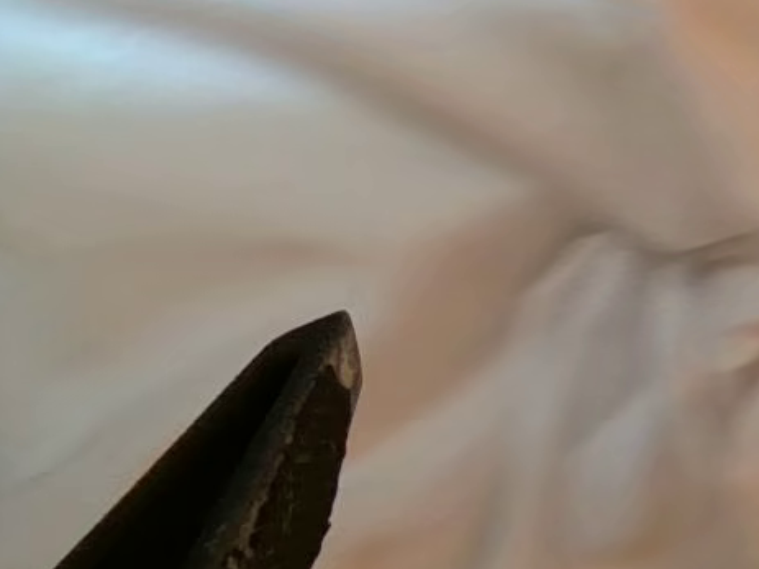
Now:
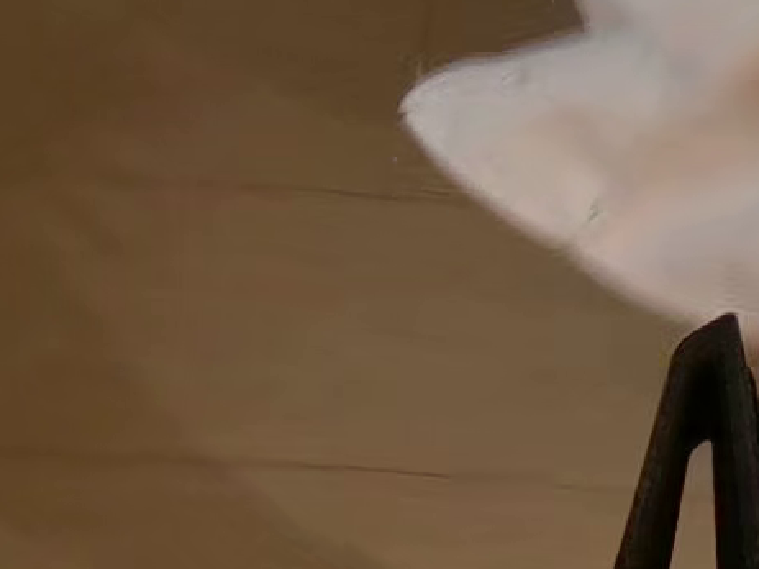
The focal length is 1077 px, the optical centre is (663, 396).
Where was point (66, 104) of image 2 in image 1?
out of view
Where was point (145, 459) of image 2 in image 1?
out of view
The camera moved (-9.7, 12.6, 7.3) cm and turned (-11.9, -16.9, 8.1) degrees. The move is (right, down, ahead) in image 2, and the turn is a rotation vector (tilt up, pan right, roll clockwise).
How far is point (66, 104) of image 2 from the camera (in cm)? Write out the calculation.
Same point in image 1: out of view, so can't triangulate
Estimated depth ≈ 76.0 cm
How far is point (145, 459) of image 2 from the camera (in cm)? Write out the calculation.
Same point in image 1: out of view, so can't triangulate
Estimated depth ≈ 74.8 cm
